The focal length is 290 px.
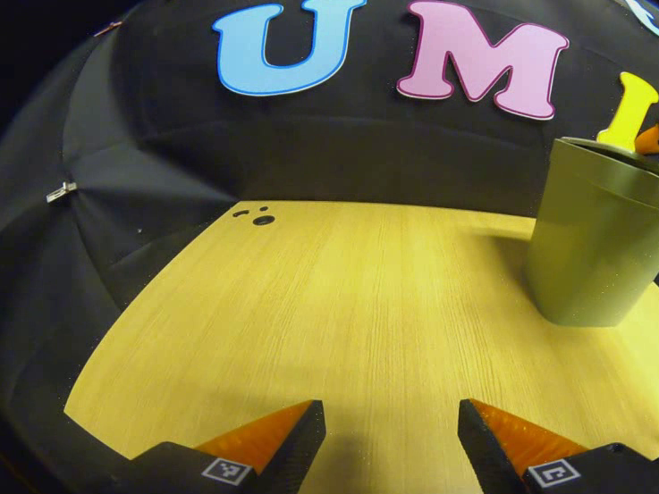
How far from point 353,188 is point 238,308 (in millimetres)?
430

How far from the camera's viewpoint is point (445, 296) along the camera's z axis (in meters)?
0.41

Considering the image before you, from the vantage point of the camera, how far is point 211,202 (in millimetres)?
761

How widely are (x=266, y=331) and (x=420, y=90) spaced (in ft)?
1.87

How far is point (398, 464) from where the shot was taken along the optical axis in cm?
18.3

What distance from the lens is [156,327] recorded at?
37.1 centimetres

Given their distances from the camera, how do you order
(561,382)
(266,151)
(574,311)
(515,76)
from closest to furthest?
(561,382), (574,311), (515,76), (266,151)

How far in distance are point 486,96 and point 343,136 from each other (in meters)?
0.32

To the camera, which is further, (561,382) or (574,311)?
(574,311)

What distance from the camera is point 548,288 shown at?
12.96 inches

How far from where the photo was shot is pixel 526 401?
21.8 cm

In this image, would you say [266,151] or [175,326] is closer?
[175,326]

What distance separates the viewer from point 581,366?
9.50 inches

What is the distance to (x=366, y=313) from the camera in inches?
15.12

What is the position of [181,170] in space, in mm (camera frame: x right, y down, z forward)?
(-415, -245, 688)

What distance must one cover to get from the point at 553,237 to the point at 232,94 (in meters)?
0.71

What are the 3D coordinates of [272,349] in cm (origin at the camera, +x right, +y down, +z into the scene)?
(-7.6, 14.2, 33.2)

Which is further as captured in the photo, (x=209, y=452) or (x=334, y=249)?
(x=334, y=249)

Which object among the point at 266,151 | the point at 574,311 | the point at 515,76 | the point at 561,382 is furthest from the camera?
the point at 266,151

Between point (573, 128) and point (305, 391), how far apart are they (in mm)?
750

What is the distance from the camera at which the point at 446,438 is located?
0.656ft

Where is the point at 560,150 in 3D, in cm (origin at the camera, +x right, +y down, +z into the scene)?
(32.2, -17.9, 29.7)

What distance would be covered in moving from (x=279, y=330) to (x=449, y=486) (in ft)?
0.96
